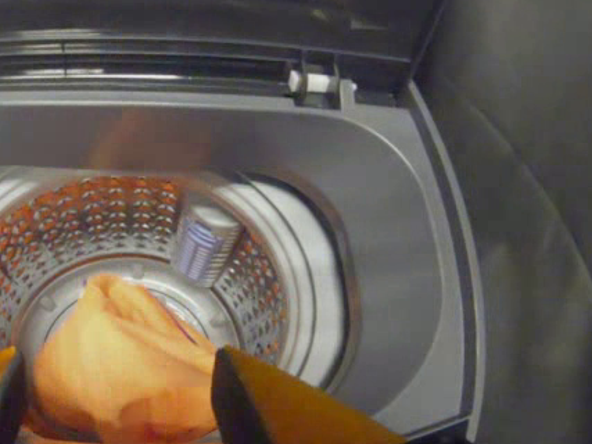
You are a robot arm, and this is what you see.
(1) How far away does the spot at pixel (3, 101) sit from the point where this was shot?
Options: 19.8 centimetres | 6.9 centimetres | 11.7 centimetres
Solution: 19.8 centimetres
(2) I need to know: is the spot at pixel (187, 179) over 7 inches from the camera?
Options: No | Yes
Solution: Yes
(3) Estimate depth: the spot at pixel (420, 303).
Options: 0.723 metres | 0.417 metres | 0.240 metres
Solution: 0.240 metres
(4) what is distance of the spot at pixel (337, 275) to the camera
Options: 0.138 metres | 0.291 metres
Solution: 0.291 metres
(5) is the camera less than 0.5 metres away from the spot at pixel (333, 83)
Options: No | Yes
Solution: Yes
